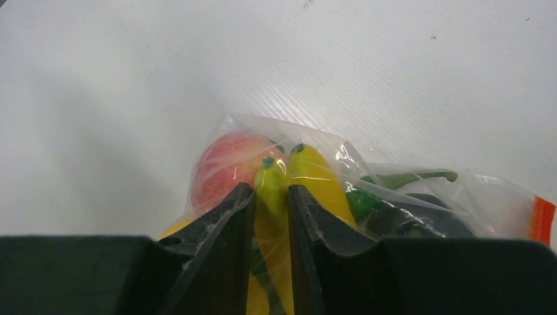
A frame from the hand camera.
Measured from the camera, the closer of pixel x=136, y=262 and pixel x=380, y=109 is pixel x=136, y=262.
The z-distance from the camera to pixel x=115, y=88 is 267 millimeters.
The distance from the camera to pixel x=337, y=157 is 219 millimeters.
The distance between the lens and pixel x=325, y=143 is 222 millimeters.
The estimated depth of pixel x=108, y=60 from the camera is 272 millimeters.
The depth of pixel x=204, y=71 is 251 millimeters.
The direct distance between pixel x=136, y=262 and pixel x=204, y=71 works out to 240 millimeters.
